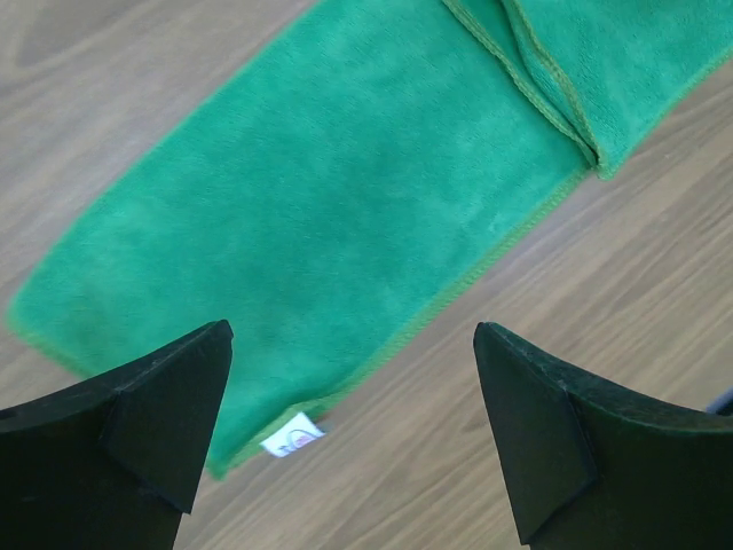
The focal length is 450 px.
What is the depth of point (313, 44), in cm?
20.3
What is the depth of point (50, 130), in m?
0.192
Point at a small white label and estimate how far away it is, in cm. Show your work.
Location: (299, 432)
Opposite edges: (271, 454), (312, 423)
Size in the image = √((312 − 271)² + (454 − 423)²) = 51 px
Physical size ≈ 2.5 cm
Distance = focal length × physical size / size in the image = 450 × 2.5 / 51 = 22.1 cm
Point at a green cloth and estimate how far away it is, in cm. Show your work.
Location: (332, 197)
Opposite edges: (271, 44), (469, 283)
Size in the image = √((469 − 271)² + (283 − 44)²) = 310 px
Physical size ≈ 15.2 cm
Distance = focal length × physical size / size in the image = 450 × 15.2 / 310 = 22.1 cm
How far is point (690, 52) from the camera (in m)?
0.236
